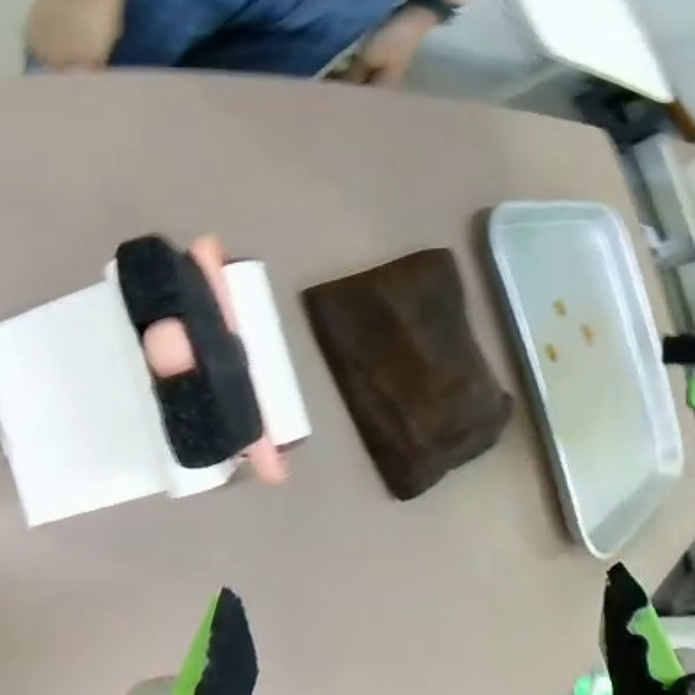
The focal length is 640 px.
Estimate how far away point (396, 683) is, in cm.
42.7
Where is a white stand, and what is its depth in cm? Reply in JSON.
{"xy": [68, 406], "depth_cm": 28.3}
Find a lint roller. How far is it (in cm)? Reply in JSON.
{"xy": [234, 355], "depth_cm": 23.7}
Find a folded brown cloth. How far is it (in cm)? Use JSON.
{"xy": [412, 366], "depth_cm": 48.2}
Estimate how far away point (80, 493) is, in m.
0.285
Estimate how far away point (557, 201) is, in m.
0.664
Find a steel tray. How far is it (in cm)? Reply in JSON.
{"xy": [623, 419], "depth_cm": 71.8}
